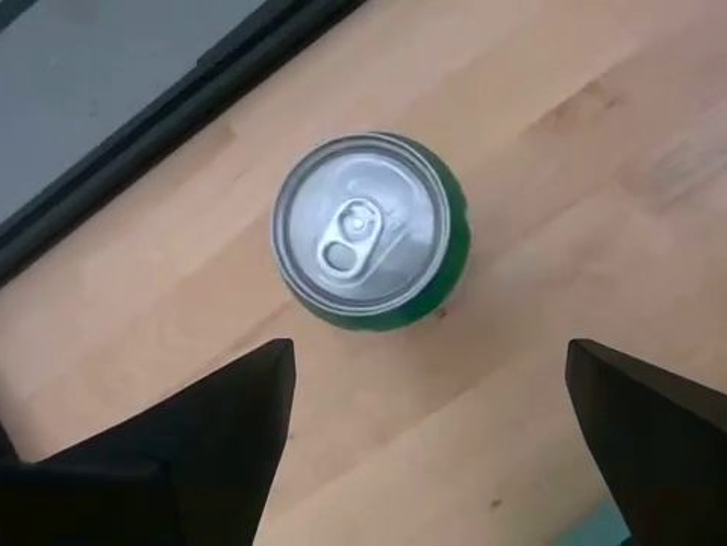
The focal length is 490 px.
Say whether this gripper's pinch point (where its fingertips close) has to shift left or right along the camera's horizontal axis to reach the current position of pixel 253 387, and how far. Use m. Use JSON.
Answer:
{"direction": "left", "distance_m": 0.035}

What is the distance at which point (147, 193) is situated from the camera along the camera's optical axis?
307mm

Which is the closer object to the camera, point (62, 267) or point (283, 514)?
point (283, 514)

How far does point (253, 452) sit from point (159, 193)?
258mm

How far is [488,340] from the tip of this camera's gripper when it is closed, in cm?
15.6

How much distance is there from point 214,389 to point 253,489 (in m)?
0.02

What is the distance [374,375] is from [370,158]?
15.2 cm

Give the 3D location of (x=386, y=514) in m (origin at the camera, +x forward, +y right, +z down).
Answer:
(0.262, 0.013, 0.130)

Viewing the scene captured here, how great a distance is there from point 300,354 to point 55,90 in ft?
4.52

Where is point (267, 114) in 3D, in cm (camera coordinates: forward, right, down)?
(29.2, -5.6, -9.3)

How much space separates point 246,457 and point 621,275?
22.4 centimetres

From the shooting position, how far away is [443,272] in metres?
0.15

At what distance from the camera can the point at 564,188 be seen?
0.25 metres

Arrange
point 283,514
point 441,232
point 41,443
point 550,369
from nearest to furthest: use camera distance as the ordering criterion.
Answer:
point 441,232, point 550,369, point 283,514, point 41,443

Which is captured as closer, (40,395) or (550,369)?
(550,369)

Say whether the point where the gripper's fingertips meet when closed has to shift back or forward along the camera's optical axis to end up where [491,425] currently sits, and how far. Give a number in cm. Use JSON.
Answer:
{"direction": "forward", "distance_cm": 14.4}

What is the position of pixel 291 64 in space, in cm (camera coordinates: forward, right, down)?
(29.0, -4.2, -12.2)

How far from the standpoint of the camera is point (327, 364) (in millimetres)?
275

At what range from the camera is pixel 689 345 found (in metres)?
0.23

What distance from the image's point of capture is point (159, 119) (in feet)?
0.95

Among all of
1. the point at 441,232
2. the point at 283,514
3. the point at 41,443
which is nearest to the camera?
the point at 441,232

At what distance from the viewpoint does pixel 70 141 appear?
1.29m

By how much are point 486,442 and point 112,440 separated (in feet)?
0.73

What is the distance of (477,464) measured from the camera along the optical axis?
0.25 meters

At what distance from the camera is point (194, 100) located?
0.29 m

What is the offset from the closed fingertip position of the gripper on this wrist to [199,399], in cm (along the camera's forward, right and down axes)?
(-3.3, -4.2, -0.1)

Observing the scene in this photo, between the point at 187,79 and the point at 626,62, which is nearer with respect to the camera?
the point at 626,62
